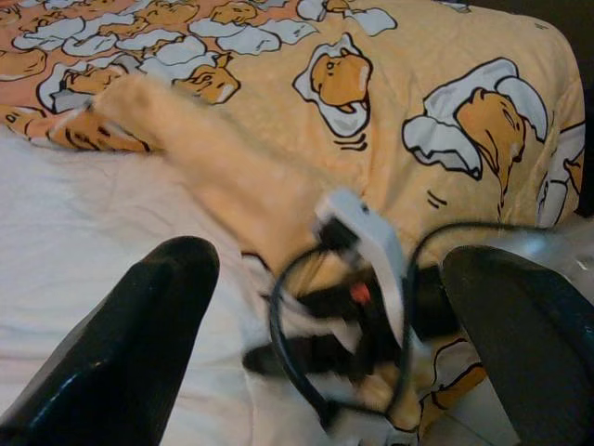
Prompt: Of the two, the surface at x=401, y=290 and the surface at x=14, y=78, which is closest to the camera?
Response: Comparing the surface at x=401, y=290 with the surface at x=14, y=78, the nearer to the camera is the surface at x=401, y=290.

Prompt: For this image, determine the depth of the surface at x=399, y=87. [centimetres]
Response: The photo places the surface at x=399, y=87 at a depth of 52.8 centimetres.

Prompt: At what distance from the camera does the surface at x=195, y=119 appear, in centimetres?
Response: The distance from the camera to the surface at x=195, y=119 comes out to 42.2 centimetres.

Prompt: Please compute the straight-line distance between the surface at x=399, y=87 and the surface at x=535, y=402. [centimetres]
Response: As the crow flies, the surface at x=399, y=87 to the surface at x=535, y=402 is 52.4 centimetres.

